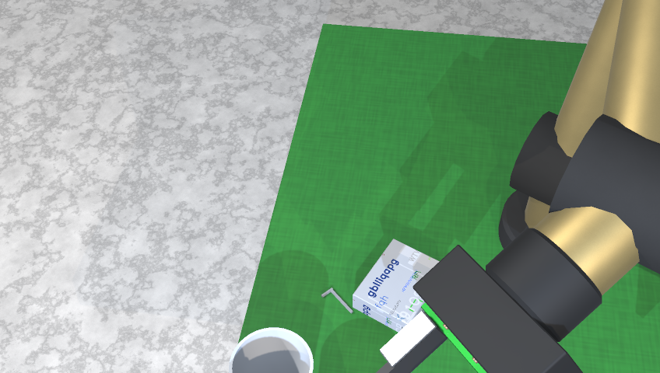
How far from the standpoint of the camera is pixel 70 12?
2.317m

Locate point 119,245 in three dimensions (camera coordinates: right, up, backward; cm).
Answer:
(-50.2, -14.0, -171.2)

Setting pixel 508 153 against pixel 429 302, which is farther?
pixel 508 153

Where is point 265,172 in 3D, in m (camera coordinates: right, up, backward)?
(-0.167, 0.035, -1.848)

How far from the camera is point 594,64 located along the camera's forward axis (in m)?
0.646

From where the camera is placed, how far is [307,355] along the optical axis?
0.649m

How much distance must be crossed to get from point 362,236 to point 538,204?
0.199 meters

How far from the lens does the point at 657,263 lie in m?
0.487

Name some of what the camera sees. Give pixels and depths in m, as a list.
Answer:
- box (394, 286): 0.748 m

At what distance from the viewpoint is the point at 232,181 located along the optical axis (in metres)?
1.832

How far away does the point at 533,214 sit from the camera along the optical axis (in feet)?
2.504

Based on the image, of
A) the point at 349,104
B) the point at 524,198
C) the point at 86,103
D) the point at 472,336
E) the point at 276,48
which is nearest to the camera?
the point at 472,336

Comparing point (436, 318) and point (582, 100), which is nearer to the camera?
point (436, 318)

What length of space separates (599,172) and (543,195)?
22.9cm

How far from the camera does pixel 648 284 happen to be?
30.40 inches

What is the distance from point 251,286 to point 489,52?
0.837 meters

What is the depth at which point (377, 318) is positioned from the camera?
74.7 centimetres

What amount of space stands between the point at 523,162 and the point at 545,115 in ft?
0.180
